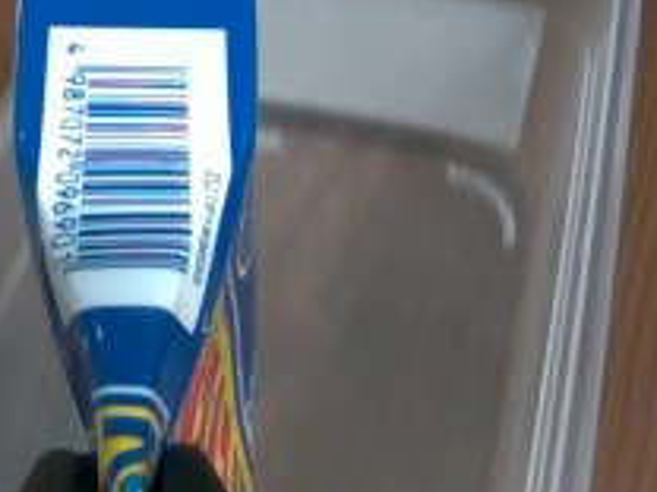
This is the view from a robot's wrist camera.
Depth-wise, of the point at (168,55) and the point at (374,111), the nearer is the point at (168,55).
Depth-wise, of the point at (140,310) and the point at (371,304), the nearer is the point at (140,310).
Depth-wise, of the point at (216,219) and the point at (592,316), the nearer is the point at (216,219).
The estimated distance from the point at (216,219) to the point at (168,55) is 0.6 in.
